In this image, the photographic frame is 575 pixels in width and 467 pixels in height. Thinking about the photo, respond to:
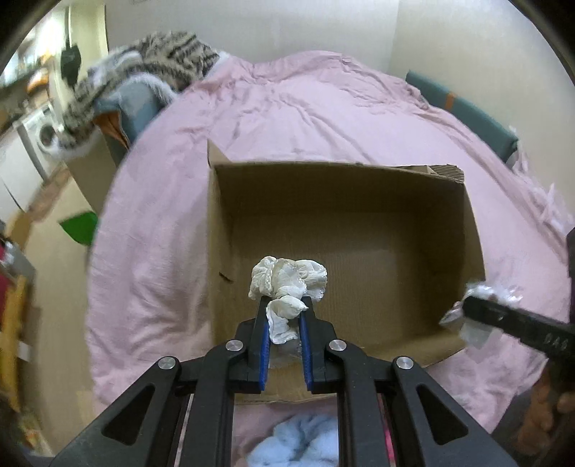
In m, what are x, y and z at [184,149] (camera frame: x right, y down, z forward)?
(-0.209, -0.197, 0.399)

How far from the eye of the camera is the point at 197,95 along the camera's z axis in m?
0.54

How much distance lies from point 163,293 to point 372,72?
147.5cm

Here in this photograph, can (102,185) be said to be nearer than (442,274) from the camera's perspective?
No

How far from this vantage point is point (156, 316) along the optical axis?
231 mm

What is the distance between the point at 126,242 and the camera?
260 millimetres

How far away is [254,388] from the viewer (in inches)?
2.57

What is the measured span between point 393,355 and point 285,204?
0.659 feet

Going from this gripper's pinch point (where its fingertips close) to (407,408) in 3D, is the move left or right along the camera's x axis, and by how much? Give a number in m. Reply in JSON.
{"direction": "right", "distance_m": 0.035}

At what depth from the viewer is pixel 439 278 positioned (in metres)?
0.25

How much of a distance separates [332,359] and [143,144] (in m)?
0.47

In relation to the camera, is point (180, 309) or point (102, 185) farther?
point (102, 185)

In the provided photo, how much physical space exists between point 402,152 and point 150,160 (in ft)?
2.02

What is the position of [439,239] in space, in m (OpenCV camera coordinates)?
(0.211, -0.007, 0.249)

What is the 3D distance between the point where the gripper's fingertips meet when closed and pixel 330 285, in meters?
0.13

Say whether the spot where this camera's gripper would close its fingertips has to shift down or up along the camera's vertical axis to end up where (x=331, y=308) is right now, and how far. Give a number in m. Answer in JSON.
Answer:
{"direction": "down", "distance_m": 0.039}

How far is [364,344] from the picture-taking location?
231 mm

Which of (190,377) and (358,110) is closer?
(190,377)

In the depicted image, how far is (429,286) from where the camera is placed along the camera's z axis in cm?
26.3

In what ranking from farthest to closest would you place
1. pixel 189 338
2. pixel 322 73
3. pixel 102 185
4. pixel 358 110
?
1. pixel 322 73
2. pixel 358 110
3. pixel 102 185
4. pixel 189 338

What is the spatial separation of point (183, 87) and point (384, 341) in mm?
793

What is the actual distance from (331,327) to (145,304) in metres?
0.25

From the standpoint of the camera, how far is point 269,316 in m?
0.10

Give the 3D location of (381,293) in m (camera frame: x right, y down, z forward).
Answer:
(0.121, 0.061, 0.254)

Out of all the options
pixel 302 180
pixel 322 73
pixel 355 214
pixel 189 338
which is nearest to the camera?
pixel 302 180

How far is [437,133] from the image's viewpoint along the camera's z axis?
0.68m

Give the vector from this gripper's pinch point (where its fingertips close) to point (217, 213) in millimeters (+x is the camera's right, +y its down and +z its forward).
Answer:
(-54, -59, 40)
